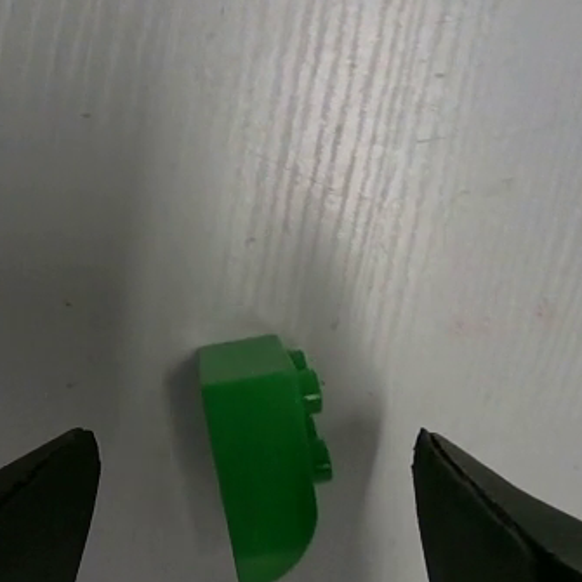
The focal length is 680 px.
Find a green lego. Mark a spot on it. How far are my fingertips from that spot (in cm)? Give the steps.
Where the fingertips would meet: at (253, 447), depth ≈ 14.9 cm
Green lego: at (259, 388), depth ≈ 13.5 cm
Ahead = object depth - fingertip depth = 13.5 - 14.9 = -1.4 cm
Right of the fingertips ≈ 0.2 cm
Down from the fingertips ≈ -1.3 cm
Straight-line distance = √(ahead² + right² + down²) = √((-1.4)² + 0.2² + (-1.3)²) = 1.9 cm
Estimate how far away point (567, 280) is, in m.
0.169
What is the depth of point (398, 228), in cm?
16.0
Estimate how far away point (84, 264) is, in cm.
15.4
